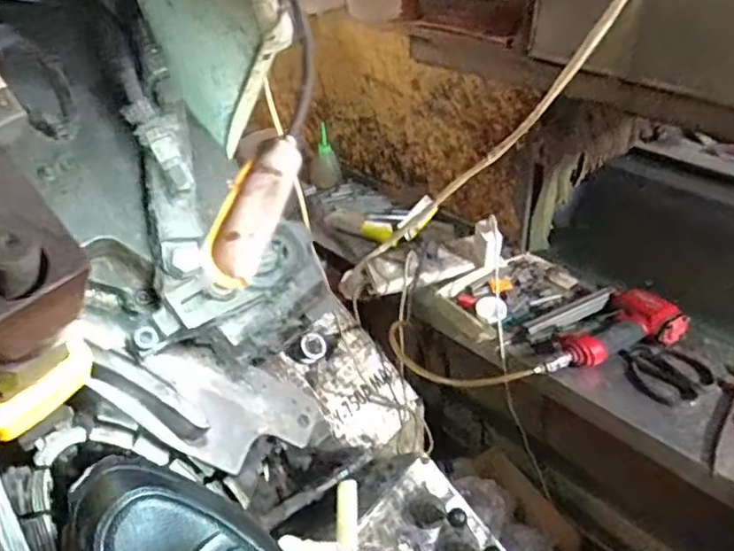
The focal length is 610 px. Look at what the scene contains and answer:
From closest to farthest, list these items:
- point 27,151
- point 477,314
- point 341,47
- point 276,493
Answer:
1. point 27,151
2. point 276,493
3. point 477,314
4. point 341,47

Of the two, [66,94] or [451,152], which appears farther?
[451,152]

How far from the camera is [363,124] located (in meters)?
1.205

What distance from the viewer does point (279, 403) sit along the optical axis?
51.8 centimetres

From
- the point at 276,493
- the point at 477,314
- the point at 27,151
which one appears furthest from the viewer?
the point at 477,314

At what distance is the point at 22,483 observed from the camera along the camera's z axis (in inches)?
16.55

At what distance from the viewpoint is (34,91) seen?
438 millimetres

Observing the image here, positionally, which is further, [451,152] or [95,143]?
[451,152]

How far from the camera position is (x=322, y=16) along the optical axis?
1.133m

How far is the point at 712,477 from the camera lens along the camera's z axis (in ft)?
2.510

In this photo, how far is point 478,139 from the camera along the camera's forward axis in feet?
3.342

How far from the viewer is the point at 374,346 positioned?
1.070m

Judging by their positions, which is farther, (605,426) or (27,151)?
(605,426)

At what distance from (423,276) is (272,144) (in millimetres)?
769

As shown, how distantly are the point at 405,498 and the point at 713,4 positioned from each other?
66.5 cm

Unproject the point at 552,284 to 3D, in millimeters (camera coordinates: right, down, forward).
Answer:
(304, 15, 1028)

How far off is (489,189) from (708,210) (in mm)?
449

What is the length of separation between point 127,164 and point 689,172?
3.508 ft

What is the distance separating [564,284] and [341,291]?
37.4 cm

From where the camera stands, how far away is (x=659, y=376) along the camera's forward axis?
875 mm

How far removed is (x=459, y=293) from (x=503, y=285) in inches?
2.94

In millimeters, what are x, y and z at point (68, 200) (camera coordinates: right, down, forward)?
(-216, -54, 433)

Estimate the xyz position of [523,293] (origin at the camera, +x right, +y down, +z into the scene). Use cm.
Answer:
(25.5, 3.0, 102.1)
